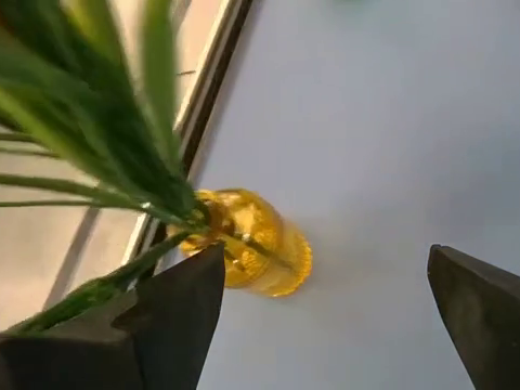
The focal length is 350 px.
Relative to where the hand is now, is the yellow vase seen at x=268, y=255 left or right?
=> left
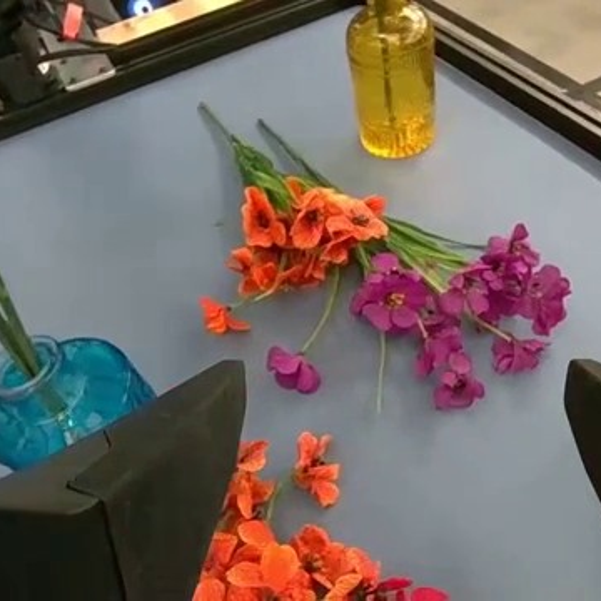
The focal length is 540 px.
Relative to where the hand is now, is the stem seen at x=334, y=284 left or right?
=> left
